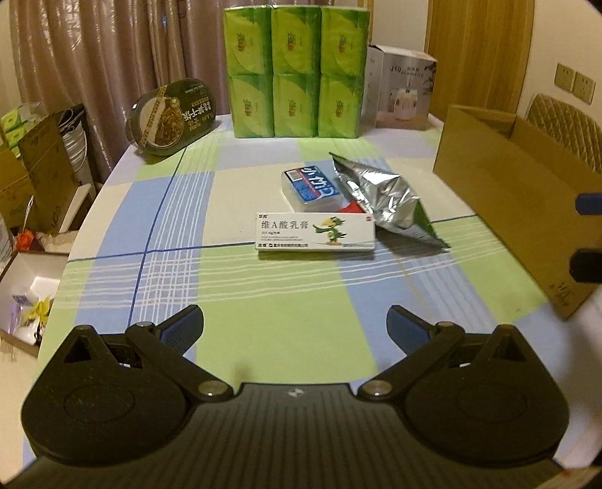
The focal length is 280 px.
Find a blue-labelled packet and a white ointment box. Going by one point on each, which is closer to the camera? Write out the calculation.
Blue-labelled packet: pixel (311, 186), depth ≈ 33.5 cm
White ointment box: pixel (316, 236), depth ≈ 28.1 cm
Depths: 28.1 < 33.5
Answer: white ointment box
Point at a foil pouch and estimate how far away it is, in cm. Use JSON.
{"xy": [388, 205], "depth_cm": 30.4}
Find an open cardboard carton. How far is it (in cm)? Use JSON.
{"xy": [519, 203], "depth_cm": 26.7}
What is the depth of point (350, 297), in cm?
25.8
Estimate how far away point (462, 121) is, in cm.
33.3
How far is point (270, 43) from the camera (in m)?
0.39
